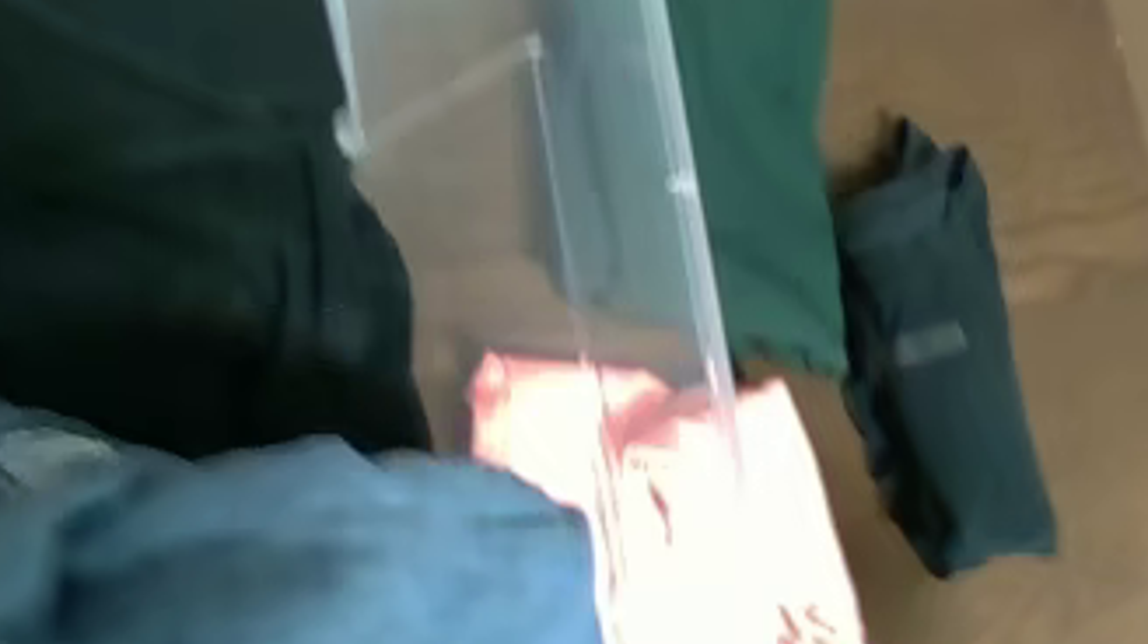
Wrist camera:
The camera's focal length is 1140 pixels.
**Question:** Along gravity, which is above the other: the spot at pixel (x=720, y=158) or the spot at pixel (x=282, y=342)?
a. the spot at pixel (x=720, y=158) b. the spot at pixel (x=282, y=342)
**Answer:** b

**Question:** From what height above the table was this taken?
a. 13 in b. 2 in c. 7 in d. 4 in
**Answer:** a

